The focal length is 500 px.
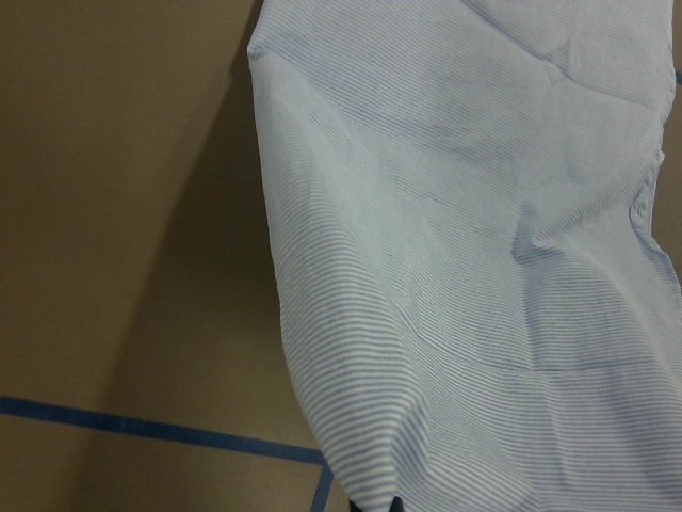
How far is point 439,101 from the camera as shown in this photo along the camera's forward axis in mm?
338

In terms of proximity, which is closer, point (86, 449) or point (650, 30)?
point (86, 449)

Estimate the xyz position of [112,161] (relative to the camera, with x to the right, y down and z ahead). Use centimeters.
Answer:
(-13.3, -5.6, 28.7)

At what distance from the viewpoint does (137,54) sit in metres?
0.290

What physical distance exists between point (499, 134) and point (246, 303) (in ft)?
0.694

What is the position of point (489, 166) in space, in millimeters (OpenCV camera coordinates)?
(105, -65, 353)

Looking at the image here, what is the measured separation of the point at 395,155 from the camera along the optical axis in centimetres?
32.8

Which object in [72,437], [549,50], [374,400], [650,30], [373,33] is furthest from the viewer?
[650,30]

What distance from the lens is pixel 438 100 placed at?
1.107ft

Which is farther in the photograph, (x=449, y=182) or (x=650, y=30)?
(x=650, y=30)

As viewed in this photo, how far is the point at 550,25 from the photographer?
1.227 feet

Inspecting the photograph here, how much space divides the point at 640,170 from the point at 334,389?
36.1cm

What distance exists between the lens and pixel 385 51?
1.066ft

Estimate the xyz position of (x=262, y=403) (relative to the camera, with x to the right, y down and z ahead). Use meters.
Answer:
(-0.051, 0.093, 0.319)

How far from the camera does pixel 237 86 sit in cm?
30.9

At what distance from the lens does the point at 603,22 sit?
39.3 cm

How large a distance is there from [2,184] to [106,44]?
0.097 meters

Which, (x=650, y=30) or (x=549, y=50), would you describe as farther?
(x=650, y=30)

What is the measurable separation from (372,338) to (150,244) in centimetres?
17.8

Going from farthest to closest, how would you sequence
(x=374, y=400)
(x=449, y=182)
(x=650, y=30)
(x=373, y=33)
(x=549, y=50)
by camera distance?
(x=650, y=30) → (x=549, y=50) → (x=449, y=182) → (x=373, y=33) → (x=374, y=400)

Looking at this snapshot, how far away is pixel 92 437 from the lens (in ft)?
0.935

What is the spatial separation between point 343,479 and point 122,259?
0.662ft

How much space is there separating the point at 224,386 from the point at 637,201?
1.156ft
